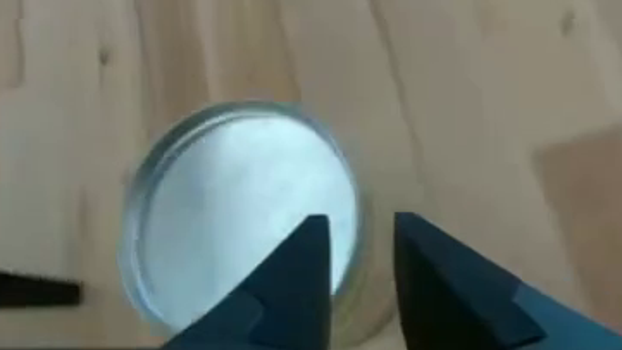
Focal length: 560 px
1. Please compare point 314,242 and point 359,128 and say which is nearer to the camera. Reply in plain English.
Point 314,242 is closest.
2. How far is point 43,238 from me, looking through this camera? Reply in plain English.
Roughly 27.5 cm from the viewpoint.
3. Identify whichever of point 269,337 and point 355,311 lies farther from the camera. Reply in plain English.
Point 355,311 is farther.
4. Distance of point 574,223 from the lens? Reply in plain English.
21.3 cm from the camera.
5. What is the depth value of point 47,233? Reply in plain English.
That's 27.5 cm.
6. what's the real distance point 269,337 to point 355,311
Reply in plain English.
I get 16.9 cm.
